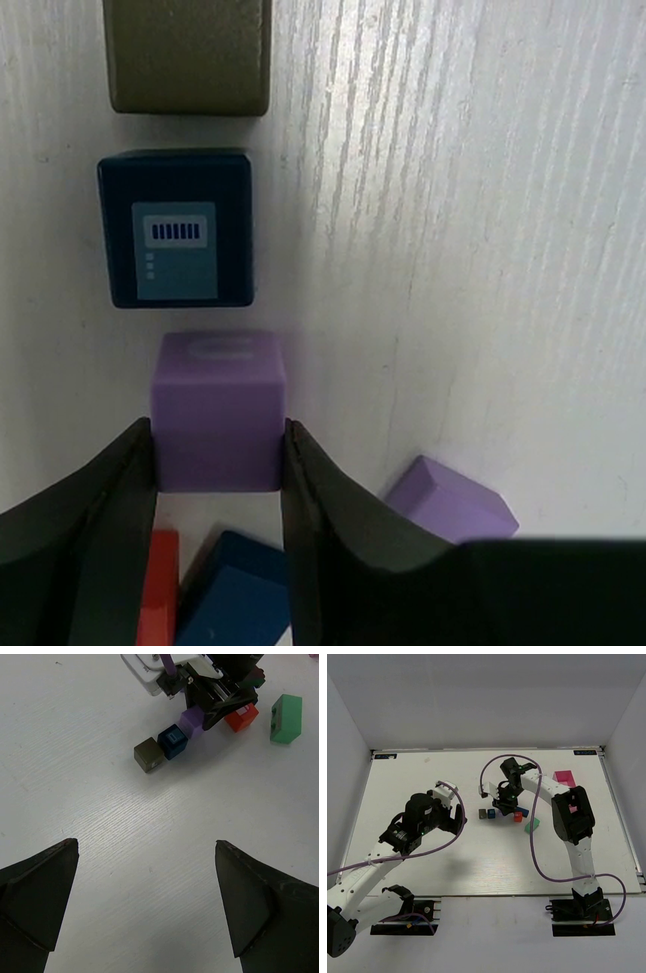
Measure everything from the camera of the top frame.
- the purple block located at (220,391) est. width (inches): 1.1
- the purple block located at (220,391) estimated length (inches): 1.6
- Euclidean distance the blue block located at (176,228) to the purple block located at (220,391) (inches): 1.4
